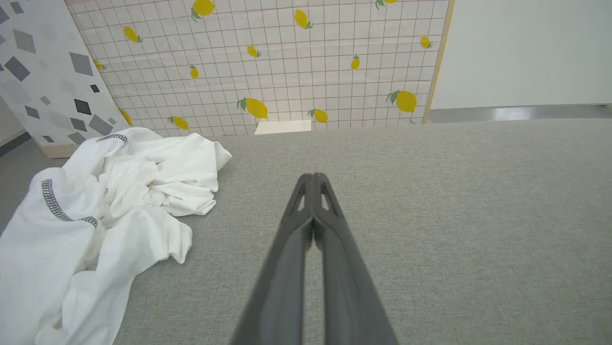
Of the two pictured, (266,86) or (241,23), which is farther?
(266,86)

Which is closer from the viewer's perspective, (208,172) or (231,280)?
(231,280)

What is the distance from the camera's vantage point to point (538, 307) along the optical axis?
177 millimetres

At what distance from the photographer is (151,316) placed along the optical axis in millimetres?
200

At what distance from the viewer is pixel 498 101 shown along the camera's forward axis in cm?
106.4

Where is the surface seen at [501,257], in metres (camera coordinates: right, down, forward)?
(0.184, 0.086, 0.211)

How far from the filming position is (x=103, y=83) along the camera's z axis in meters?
0.88

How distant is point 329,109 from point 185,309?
0.83 metres

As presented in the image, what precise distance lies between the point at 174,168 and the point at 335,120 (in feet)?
2.44

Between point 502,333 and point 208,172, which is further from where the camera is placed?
point 208,172

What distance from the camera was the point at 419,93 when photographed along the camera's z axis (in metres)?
0.88

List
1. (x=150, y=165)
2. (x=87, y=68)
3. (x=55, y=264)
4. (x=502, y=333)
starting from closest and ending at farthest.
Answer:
(x=502, y=333)
(x=55, y=264)
(x=150, y=165)
(x=87, y=68)

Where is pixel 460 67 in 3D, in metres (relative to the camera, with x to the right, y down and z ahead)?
(0.666, -0.416, 0.980)

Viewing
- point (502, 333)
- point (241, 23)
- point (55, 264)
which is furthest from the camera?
point (241, 23)

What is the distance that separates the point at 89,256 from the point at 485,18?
1287 millimetres

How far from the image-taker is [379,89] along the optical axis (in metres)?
0.88

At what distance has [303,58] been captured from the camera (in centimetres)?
82.0

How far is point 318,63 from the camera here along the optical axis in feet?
2.72

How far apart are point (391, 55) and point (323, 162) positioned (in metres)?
0.65

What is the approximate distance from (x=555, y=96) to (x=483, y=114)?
0.33 m

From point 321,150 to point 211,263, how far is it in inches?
8.95

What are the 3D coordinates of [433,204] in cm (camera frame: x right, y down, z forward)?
(14.9, 4.6, 26.7)

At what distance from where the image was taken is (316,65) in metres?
0.83
